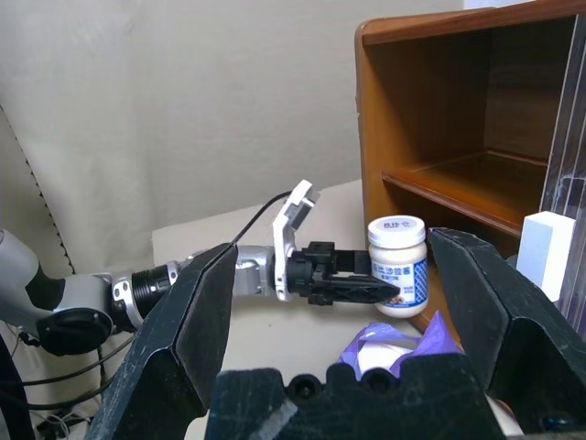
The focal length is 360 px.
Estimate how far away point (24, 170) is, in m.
0.641
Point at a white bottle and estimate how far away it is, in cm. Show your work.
Position in the image: (397, 249)
Opposite edges: (372, 268), (426, 265)
Span in pixels = √((426 − 372)² + (268 − 265)²) = 54 px
Real span ≈ 4.4 cm
Depth = focal length × real span ÷ span in pixels = 360 × 4.4 ÷ 54 = 29.3 cm
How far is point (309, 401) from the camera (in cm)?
5.9
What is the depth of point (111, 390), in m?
0.061
